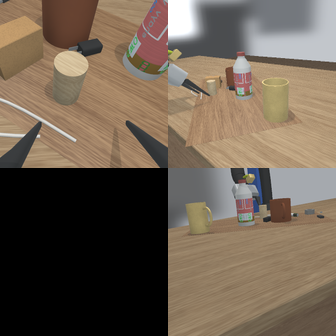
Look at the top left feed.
How far does the arm still need to advance before the fingertips are even with the bottle?
3.7 cm

sideways offset the charger located at (88, 47) vs gripper
1.2 cm right

The mug vs the box, closer to tool tip?
the box

What's the approach-axis offset to the charger located at (88, 47) from the fingertips?
8.8 cm

